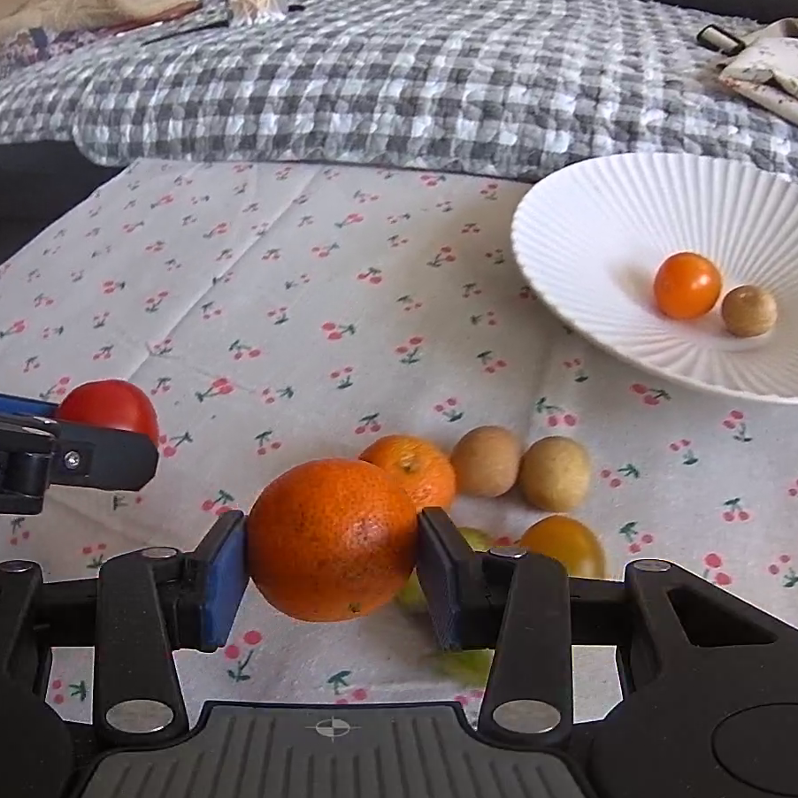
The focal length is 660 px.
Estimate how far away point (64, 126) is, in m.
0.598
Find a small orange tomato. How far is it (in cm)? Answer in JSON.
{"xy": [686, 285], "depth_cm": 28.2}
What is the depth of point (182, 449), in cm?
28.5
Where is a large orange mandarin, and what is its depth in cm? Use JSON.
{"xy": [332, 539], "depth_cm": 12.4}
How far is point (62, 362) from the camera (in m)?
0.344
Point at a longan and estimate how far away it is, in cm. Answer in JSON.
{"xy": [748, 311], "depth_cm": 26.8}
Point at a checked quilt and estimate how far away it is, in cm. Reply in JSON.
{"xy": [379, 81], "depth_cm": 46.8}
